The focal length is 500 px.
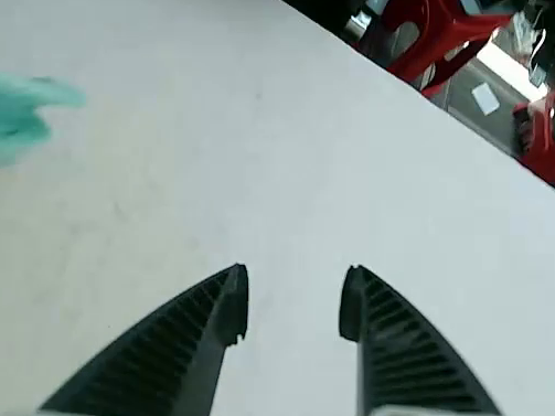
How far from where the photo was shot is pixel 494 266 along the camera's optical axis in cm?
53.7

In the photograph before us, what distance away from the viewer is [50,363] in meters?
0.323

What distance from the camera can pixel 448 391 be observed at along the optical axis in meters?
0.087

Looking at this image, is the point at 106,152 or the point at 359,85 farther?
the point at 359,85

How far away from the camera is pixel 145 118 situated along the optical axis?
0.398 m

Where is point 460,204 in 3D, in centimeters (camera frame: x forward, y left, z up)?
(53.4, -19.6, 0.4)

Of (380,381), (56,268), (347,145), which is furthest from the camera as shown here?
(347,145)

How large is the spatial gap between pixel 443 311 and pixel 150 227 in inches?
11.64

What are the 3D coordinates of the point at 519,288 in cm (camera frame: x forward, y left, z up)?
(54.7, -26.3, -8.8)

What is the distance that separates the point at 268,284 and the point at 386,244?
0.132 m

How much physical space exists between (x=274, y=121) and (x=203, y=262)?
0.483 ft

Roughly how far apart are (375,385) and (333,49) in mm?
463

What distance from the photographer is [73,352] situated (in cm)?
33.1

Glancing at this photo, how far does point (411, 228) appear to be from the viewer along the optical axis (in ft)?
1.619

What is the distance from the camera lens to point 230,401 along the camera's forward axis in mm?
374

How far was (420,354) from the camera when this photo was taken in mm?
96

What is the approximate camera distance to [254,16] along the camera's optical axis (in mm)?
474

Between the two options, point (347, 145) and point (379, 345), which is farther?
point (347, 145)

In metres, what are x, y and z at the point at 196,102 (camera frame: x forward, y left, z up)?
(0.423, 0.069, 0.090)

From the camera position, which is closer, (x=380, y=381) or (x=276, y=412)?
(x=380, y=381)

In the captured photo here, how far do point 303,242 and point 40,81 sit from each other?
24.4 cm

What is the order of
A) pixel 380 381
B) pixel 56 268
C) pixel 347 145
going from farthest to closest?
pixel 347 145
pixel 56 268
pixel 380 381
